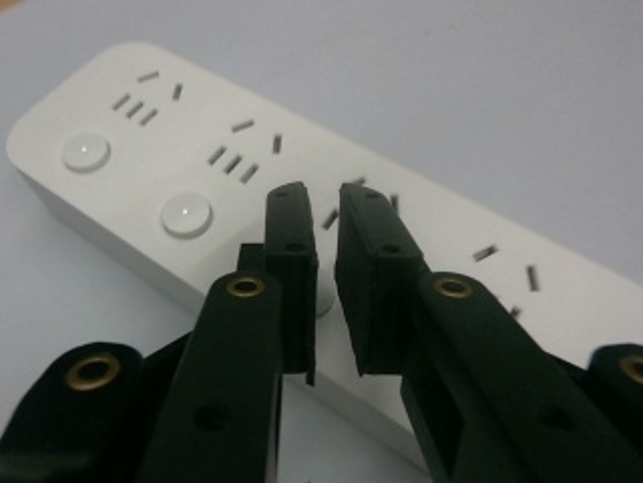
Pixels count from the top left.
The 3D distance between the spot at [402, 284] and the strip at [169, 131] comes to 10 cm.
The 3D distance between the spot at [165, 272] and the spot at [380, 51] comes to 15 cm.
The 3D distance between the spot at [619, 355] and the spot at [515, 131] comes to 14 cm.
